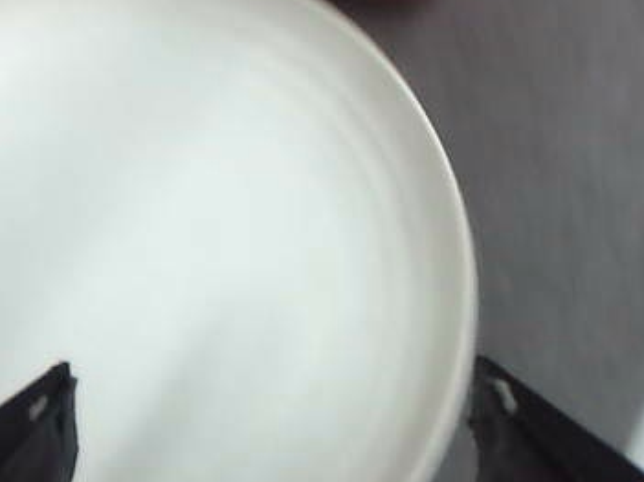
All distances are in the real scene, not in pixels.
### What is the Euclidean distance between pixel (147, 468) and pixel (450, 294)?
~10.4 cm

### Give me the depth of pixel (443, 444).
~24.7 cm

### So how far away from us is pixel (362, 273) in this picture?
~26.6 cm

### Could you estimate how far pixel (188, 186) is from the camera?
~27.0 cm

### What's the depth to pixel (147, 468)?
~25.0 cm

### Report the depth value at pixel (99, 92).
~27.3 cm

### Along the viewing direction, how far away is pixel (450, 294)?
~25.6 cm

